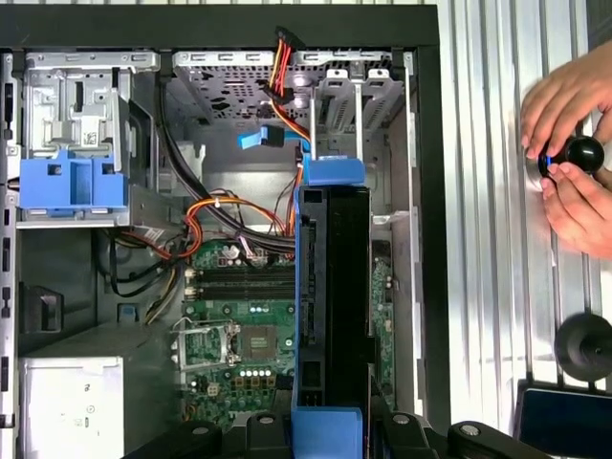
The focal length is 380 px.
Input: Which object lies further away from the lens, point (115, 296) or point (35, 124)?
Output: point (115, 296)
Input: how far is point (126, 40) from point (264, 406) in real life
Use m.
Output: Roughly 0.392 meters.
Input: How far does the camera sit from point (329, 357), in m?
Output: Somewhere near 0.123 meters.
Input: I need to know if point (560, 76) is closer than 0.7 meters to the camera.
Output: Yep.
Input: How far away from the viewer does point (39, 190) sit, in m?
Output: About 0.291 meters from the camera.
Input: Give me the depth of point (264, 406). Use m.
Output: Depth: 0.438 meters.
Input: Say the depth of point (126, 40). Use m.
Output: The camera is 0.295 meters from point (126, 40).
